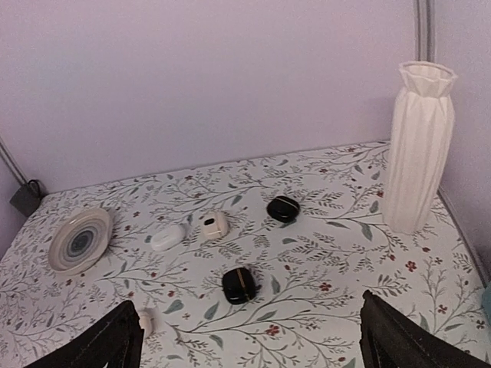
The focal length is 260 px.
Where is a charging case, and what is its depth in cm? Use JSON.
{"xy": [166, 239], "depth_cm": 43.1}
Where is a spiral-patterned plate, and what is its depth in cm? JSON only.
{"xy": [80, 241], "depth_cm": 49.4}
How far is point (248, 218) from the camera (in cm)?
45.4
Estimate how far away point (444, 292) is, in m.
0.257
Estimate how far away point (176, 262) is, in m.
0.413
